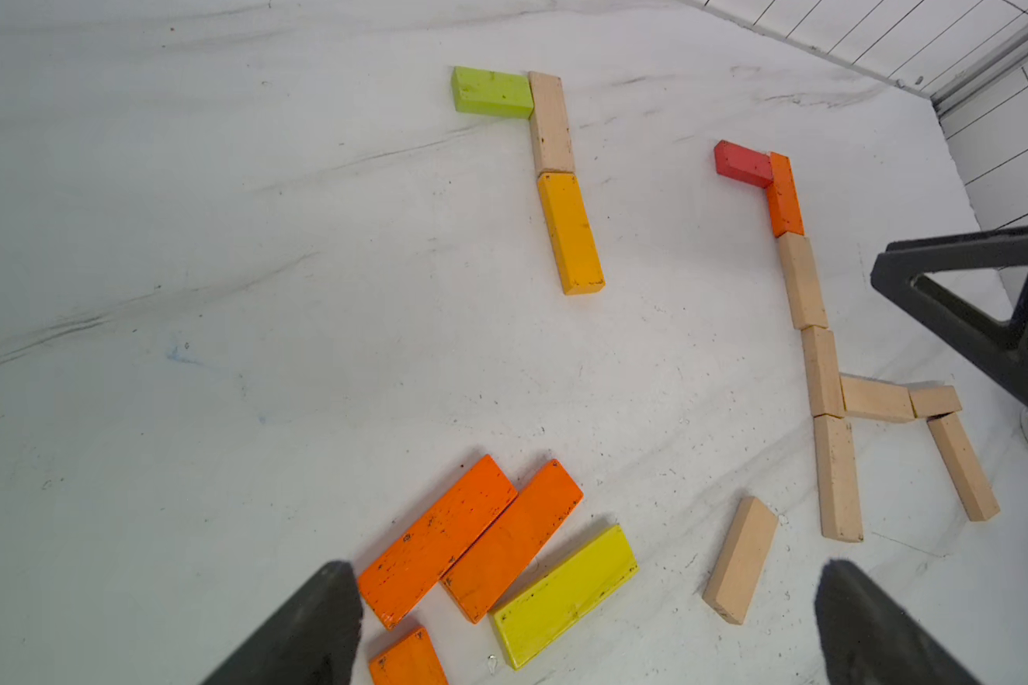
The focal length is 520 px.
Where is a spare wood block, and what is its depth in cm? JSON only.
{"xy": [741, 558], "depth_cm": 35.5}
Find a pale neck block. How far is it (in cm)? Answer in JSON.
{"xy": [550, 122], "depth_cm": 41.8}
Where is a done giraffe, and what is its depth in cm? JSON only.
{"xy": [822, 368], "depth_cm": 45.5}
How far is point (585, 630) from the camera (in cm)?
31.0
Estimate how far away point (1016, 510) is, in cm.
52.3
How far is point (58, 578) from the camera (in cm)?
22.5
